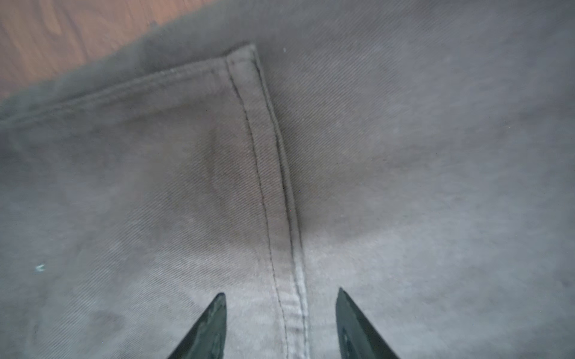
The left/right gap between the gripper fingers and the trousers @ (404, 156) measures 0.072 m right.
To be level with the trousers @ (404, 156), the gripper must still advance 0.049 m.
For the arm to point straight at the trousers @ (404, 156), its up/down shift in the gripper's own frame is 0.050 m up.
